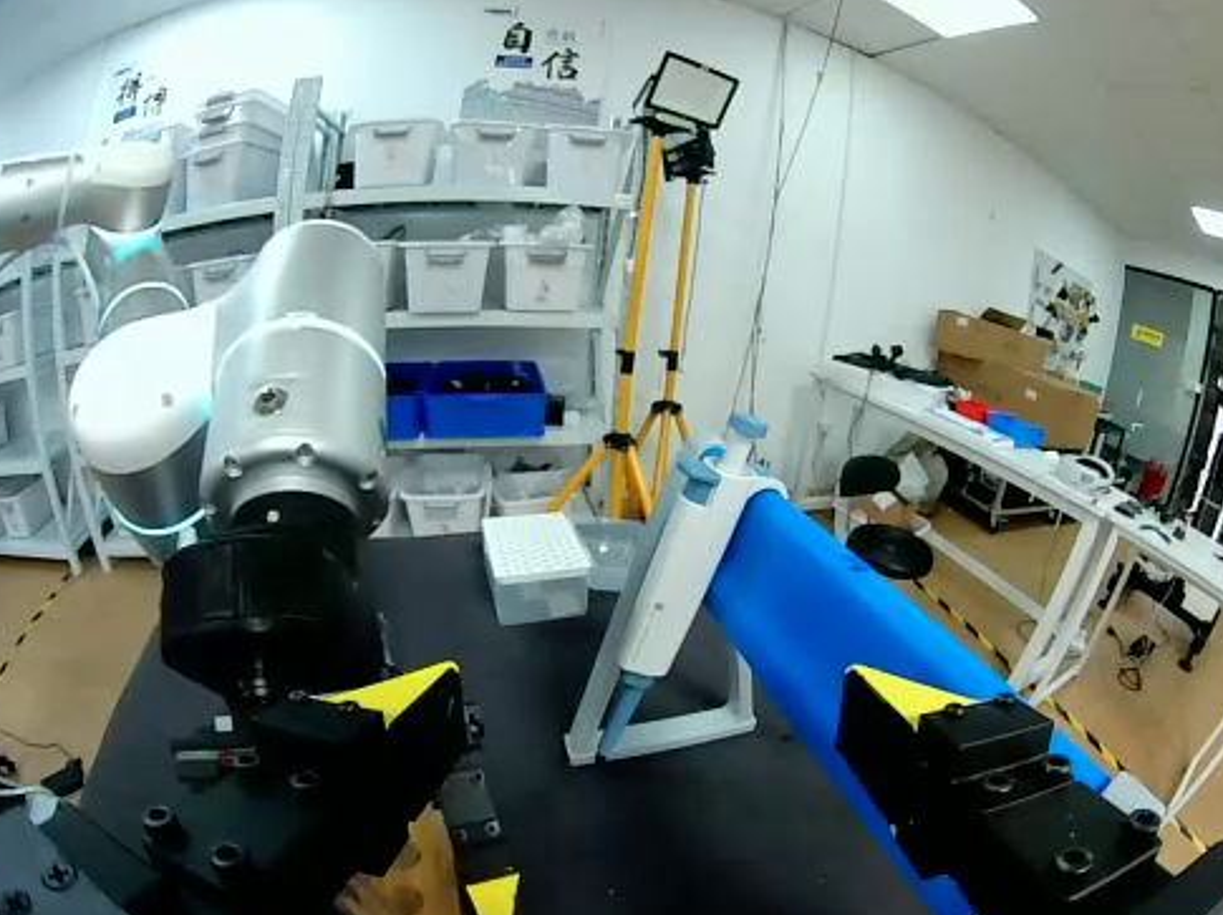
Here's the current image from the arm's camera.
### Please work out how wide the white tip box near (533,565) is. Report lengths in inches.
~4.3 in

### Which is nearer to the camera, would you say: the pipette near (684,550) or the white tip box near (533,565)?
the pipette

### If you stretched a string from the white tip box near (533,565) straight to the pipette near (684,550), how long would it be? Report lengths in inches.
~12.9 in

